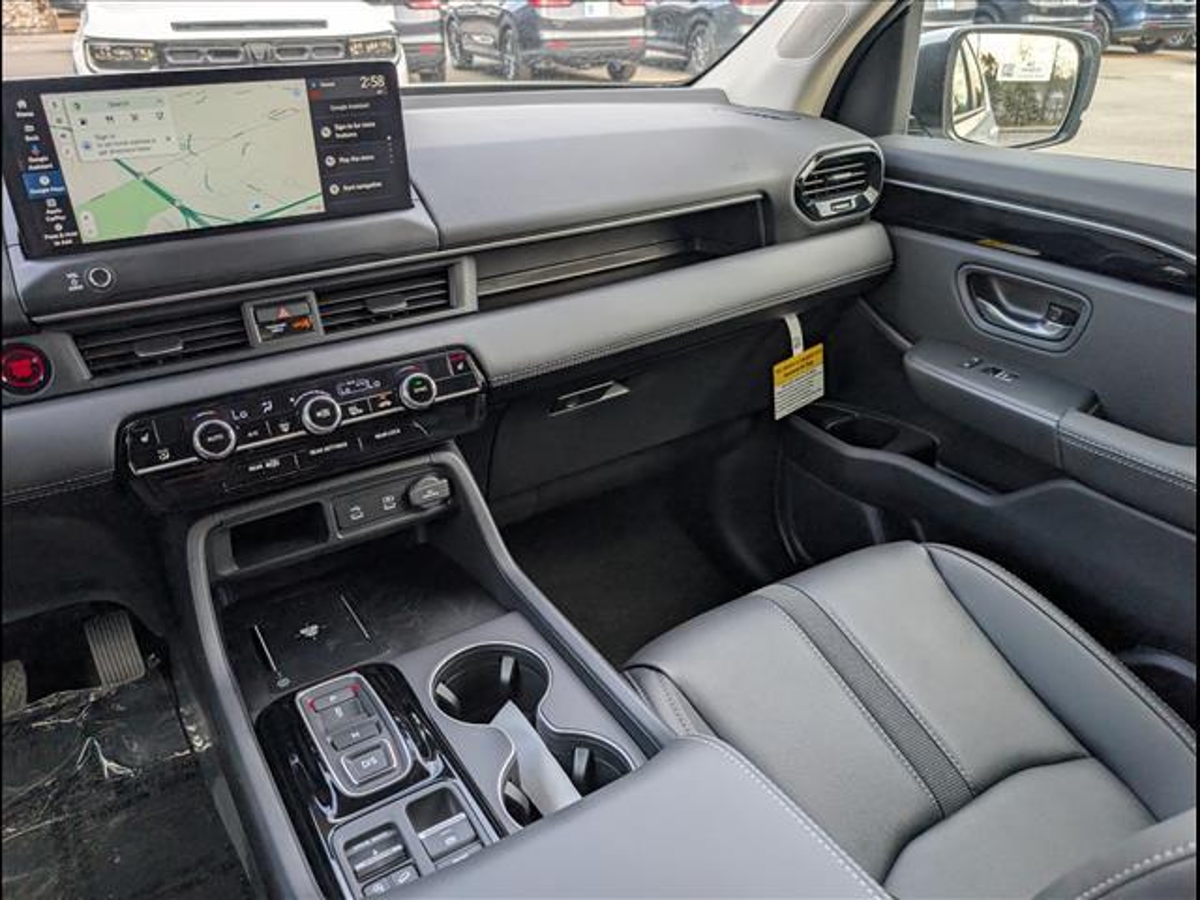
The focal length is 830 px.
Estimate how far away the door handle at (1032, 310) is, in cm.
96.6
